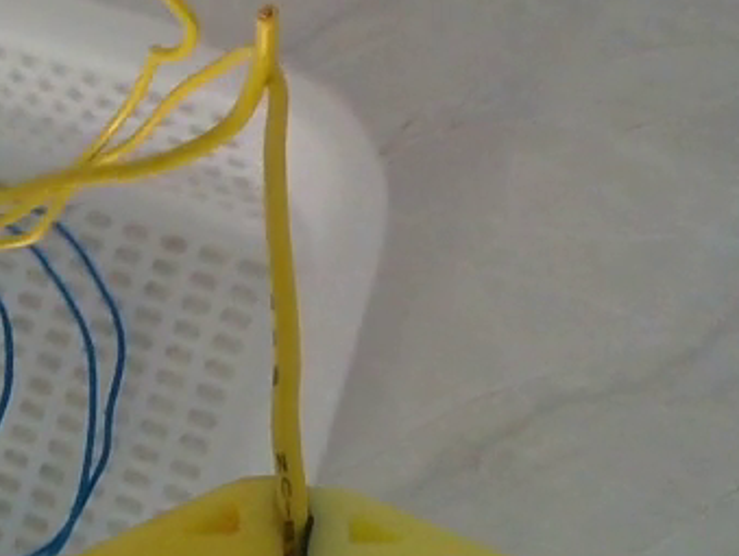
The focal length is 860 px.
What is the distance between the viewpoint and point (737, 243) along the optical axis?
0.307 metres

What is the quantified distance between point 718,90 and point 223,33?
182 mm

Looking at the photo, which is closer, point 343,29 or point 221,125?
point 221,125

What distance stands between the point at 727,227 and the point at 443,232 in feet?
0.317

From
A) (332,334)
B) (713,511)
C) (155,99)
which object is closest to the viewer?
(332,334)

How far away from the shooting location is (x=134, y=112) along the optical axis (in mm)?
249

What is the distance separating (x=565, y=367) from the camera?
1.011 feet

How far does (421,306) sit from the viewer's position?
1.026ft

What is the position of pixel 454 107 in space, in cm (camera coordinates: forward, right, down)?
(31.7, 3.1, -6.3)

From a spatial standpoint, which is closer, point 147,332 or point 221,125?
point 221,125

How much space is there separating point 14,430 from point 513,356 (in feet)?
0.612

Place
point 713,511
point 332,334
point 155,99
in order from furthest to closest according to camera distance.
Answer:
point 713,511 > point 155,99 > point 332,334

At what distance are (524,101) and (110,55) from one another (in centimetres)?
15.6

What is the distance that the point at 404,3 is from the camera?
12.62 inches

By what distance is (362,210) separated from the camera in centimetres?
21.6

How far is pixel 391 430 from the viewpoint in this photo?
1.018 feet

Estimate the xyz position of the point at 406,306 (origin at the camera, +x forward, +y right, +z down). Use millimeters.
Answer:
(312, 13, 10)

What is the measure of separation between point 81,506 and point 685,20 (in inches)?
11.07

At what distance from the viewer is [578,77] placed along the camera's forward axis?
0.315m

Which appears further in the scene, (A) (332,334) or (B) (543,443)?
(B) (543,443)

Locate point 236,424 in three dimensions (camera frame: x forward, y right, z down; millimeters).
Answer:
(309, -48, 52)

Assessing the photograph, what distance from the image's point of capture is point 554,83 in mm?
315

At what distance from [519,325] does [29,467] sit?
0.188 m
